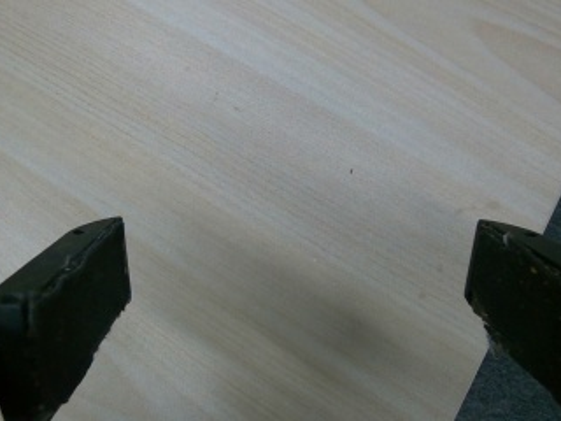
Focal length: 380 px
Query: How far is the spot at 472,376 from where the picture was taken? Round it.
Result: 0.13 m
Query: What depth would a depth sensor at the camera report for the spot at 121,292? Round it.
Result: 0.09 m
Query: Pick the farther one: the spot at 53,255 or the spot at 7,171.
Result: the spot at 7,171
Query: Camera-to-spot at 346,188 range? Round it.
Result: 0.15 m
Query: How far off is the spot at 14,64 from whoever took this picture? Round it.
Result: 0.15 m
Query: Tell me the distance from the viewpoint to the spot at 130,95. Round it.
Result: 0.15 m
